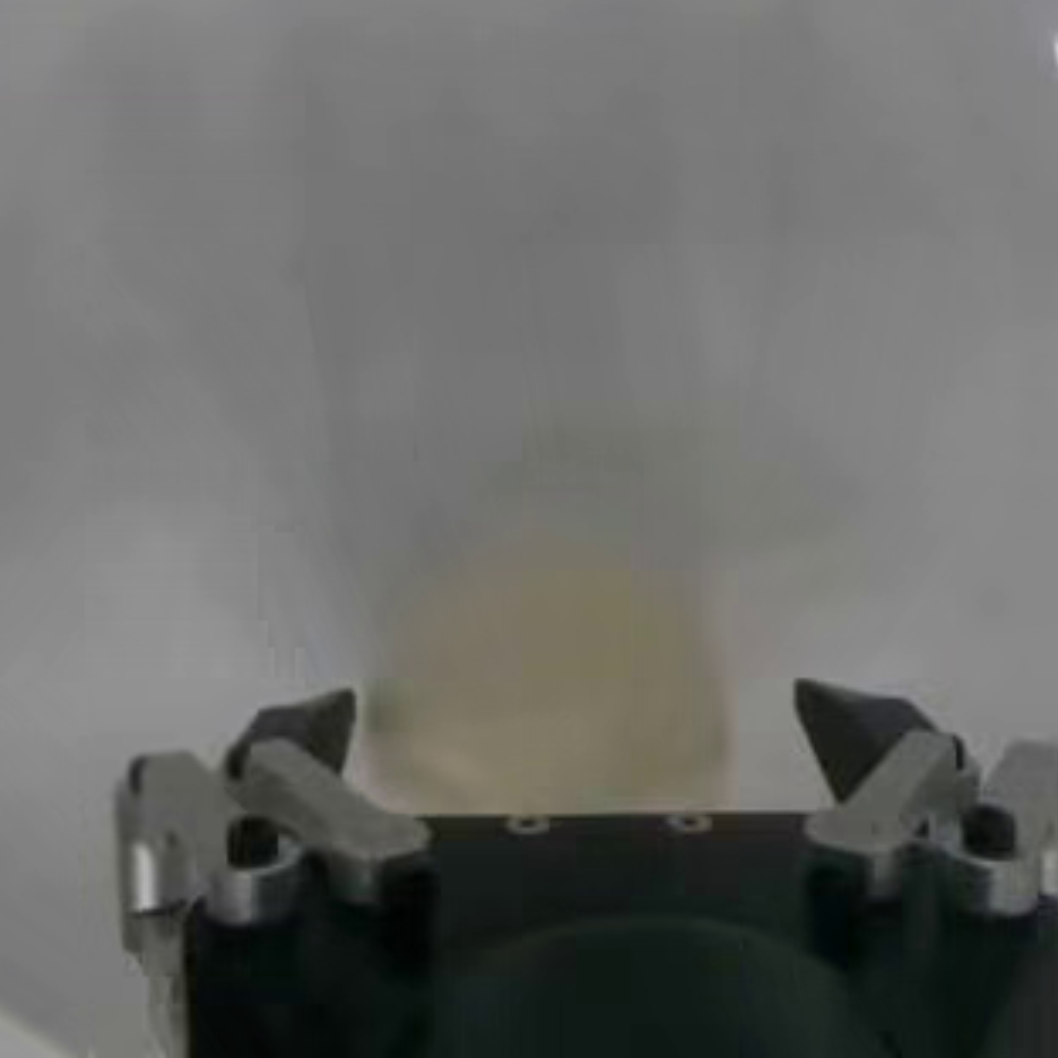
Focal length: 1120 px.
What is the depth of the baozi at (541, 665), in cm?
25.4
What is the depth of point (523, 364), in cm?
23.8
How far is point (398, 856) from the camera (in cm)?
15.0
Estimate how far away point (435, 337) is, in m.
0.233
